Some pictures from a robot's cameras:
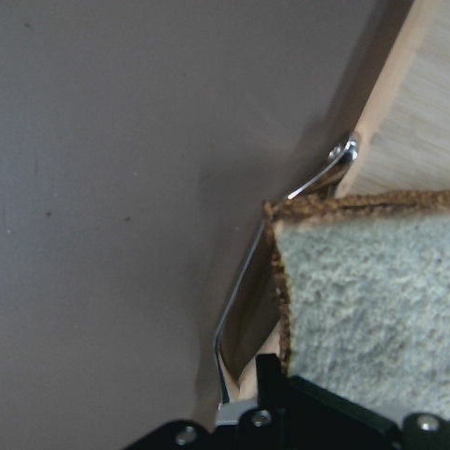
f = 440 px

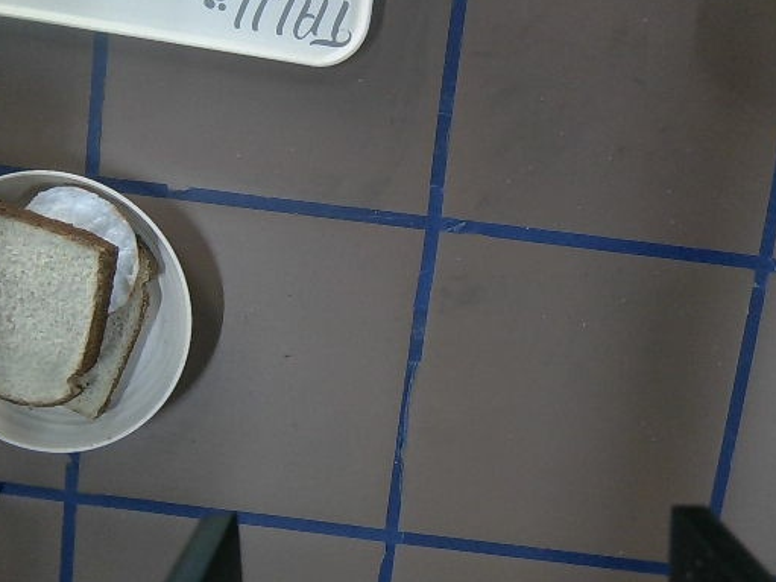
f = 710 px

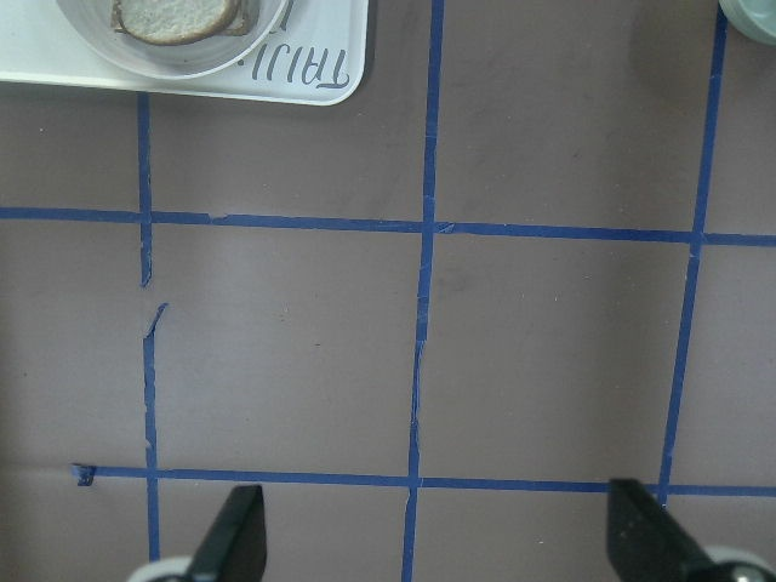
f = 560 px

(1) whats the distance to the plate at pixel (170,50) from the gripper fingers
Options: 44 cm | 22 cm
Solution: 44 cm
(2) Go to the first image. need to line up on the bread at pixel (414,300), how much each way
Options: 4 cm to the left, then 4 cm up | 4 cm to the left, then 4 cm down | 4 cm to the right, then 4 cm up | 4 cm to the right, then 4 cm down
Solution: 4 cm to the right, then 4 cm up
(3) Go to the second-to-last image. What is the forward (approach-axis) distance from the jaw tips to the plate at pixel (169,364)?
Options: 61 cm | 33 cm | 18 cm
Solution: 33 cm
